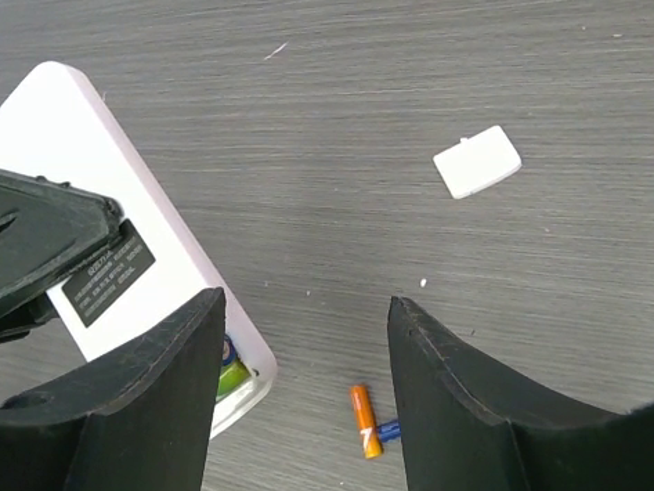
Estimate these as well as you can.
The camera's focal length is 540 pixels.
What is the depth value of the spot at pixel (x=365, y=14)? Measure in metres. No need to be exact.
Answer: ~0.43 metres.
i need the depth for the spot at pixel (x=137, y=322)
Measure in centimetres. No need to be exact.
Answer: ~17 centimetres.
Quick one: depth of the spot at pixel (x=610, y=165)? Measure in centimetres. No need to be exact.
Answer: ~33 centimetres.
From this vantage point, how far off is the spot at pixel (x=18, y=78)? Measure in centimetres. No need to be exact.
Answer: ~58 centimetres.
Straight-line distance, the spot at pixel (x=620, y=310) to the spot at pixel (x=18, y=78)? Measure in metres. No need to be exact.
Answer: ~0.61 metres.
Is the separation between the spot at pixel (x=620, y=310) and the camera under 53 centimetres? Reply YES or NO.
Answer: YES.
